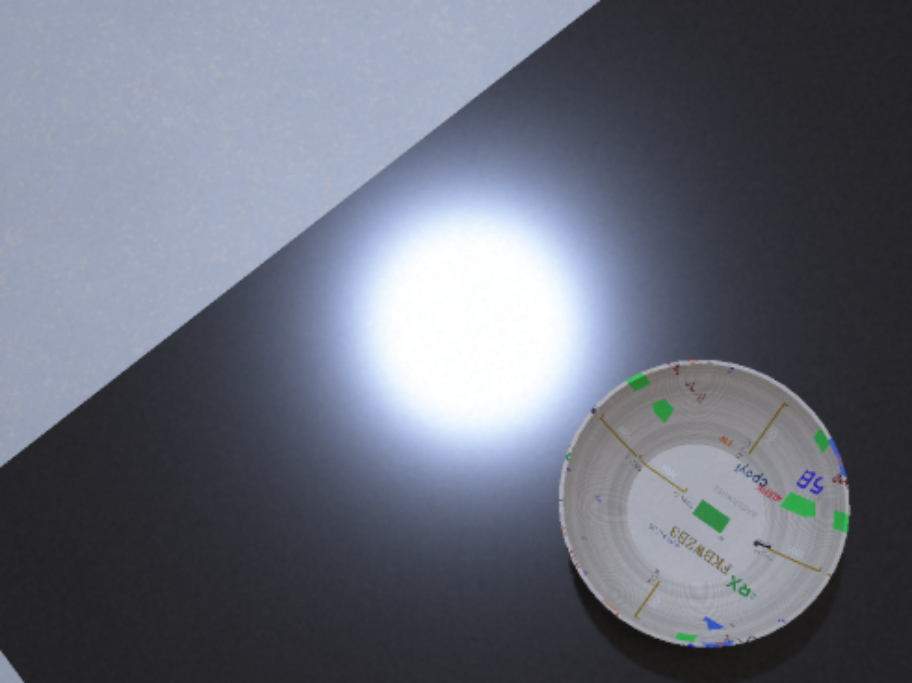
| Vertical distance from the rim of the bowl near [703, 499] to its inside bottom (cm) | 2.8 cm |
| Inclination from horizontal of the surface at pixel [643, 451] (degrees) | 45 degrees |
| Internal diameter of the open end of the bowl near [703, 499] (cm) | 9.3 cm |
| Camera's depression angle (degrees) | 73 degrees |
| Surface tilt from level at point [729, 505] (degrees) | 0 degrees |
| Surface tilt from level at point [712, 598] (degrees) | 47 degrees |
